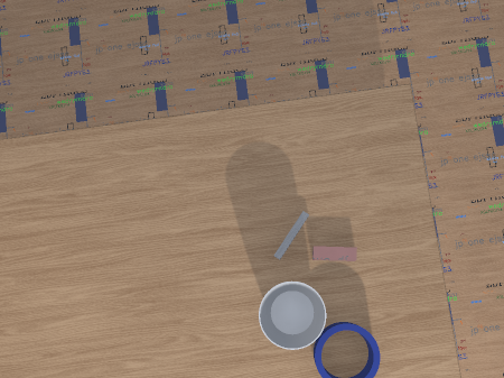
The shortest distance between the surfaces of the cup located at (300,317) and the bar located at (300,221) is 5 cm.
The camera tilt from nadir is 13°.
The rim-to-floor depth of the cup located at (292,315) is 9 cm.
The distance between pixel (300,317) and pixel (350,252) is 13 cm.
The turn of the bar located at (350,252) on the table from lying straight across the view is 3°.
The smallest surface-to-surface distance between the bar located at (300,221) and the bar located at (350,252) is 3 cm.
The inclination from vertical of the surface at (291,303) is 90°.
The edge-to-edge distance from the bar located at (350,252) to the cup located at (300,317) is 5 cm.
